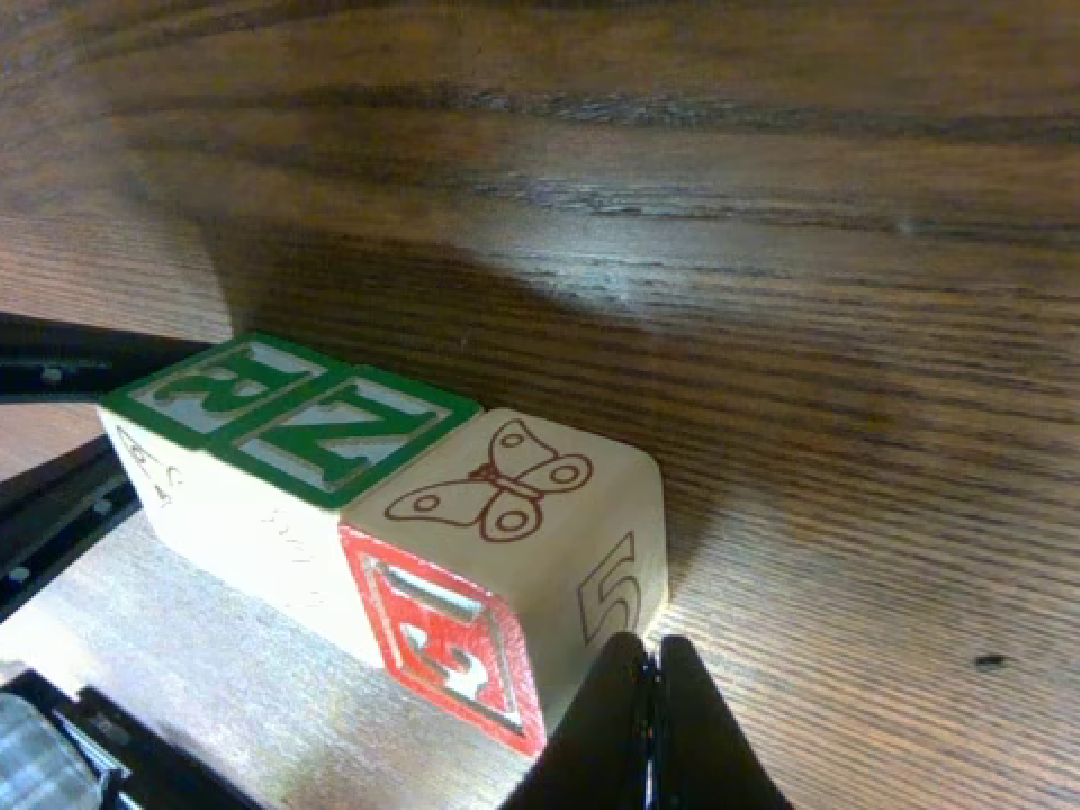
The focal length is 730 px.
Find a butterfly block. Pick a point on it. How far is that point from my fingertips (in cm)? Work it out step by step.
Where the fingertips would meet: at (644, 671), depth ~ 9.5 cm
Butterfly block: at (505, 541), depth ~ 8.6 cm
Ahead = object depth - fingertip depth = 8.6 - 9.5 = -0.9 cm
Right of the fingertips ~ -1.6 cm
Down from the fingertips ~ -1.9 cm
Distance = sqrt(ahead**2 + right**2 + down**2) = sqrt((-0.9)**2 + (-1.6)**2 + (-1.9)**2) = 2.6 cm
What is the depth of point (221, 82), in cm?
11.0
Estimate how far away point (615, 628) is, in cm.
9.7
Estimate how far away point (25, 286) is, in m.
0.193
